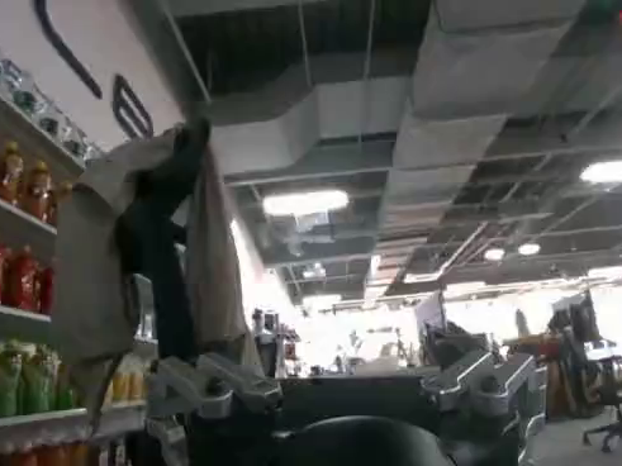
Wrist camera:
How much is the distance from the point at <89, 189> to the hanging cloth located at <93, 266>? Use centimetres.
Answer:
Roughly 7.0 cm in a straight line.
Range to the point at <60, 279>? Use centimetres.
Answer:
Somewhere near 35.4 cm.
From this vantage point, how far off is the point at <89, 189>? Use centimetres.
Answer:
37.3 cm or so.
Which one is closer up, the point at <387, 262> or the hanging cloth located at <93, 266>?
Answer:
The hanging cloth located at <93, 266> is the nearer one.
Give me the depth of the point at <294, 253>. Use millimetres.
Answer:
Maybe 2867 mm.
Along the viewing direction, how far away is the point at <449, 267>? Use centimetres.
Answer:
The depth is 296.1 cm.
